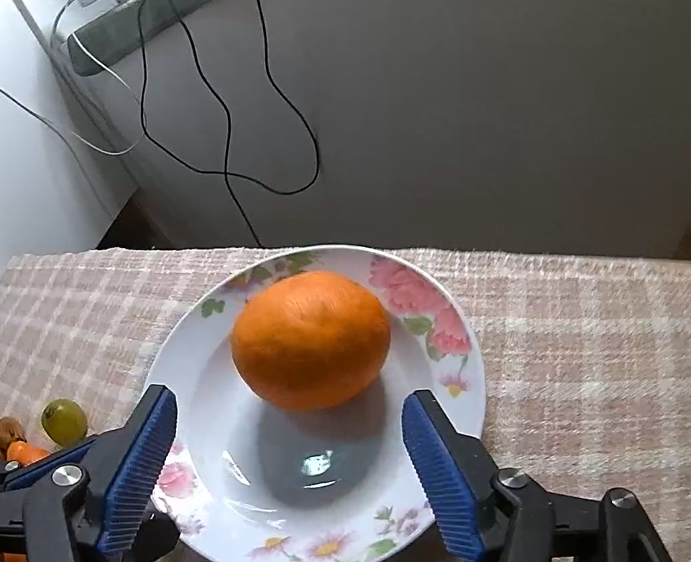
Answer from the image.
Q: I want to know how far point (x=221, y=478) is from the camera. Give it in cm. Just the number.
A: 18.6
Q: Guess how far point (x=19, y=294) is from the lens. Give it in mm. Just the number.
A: 367
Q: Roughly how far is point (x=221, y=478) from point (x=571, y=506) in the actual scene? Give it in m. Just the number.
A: 0.171
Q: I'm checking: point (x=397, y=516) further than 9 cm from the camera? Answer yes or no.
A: Yes.
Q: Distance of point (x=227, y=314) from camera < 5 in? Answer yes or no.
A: No.
